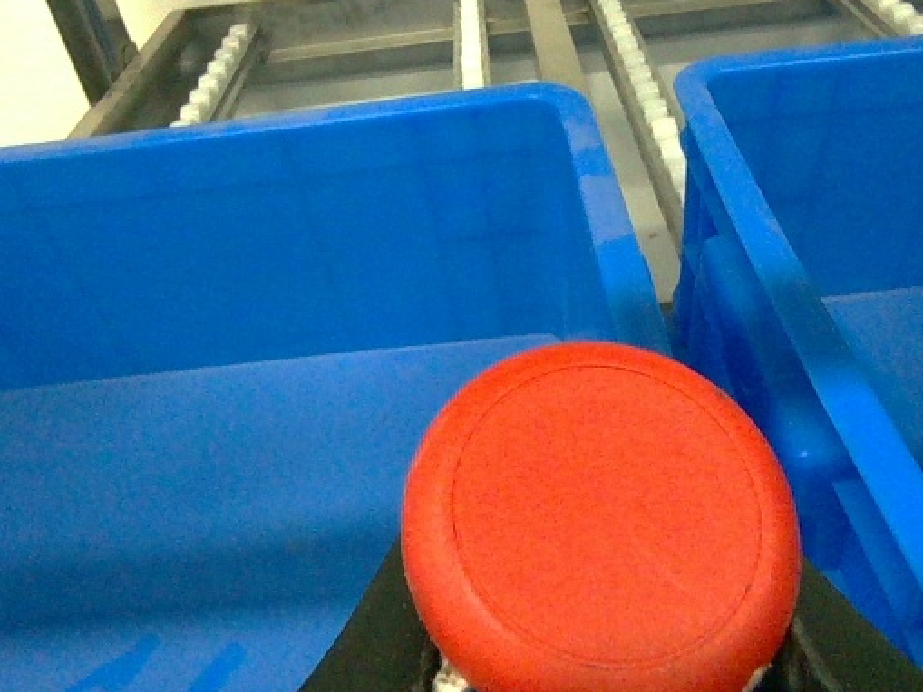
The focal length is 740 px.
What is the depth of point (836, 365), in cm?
20.6
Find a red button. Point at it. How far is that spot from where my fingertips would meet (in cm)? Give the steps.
Where the fingertips would meet: at (575, 487), depth ≈ 10.0 cm
Red button: at (602, 529), depth ≈ 6.3 cm
Ahead = object depth - fingertip depth = 6.3 - 10.0 = -3.7 cm
Right of the fingertips ≈ -0.1 cm
Down from the fingertips ≈ -0.5 cm
Total distance = √(ahead² + right² + down²) = √((-3.7)² + (-0.1)² + (-0.5)²) = 3.7 cm
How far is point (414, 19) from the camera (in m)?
0.904
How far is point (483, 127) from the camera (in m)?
0.344
